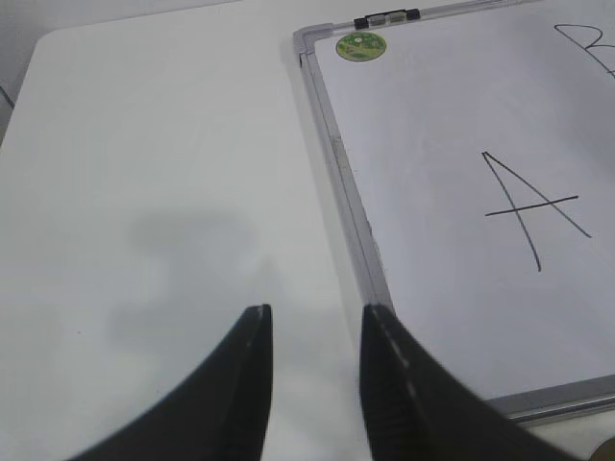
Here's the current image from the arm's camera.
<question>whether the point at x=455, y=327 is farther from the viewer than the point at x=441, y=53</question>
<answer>no</answer>
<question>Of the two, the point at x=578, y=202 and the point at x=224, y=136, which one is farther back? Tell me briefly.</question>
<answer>Looks like the point at x=224, y=136.</answer>
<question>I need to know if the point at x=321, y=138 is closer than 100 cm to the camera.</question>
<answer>yes</answer>
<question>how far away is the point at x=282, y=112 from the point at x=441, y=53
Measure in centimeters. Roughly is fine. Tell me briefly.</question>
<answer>Around 19 cm, point to point.</answer>
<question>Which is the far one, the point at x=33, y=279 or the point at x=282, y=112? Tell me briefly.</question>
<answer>The point at x=282, y=112 is the farther one.</answer>
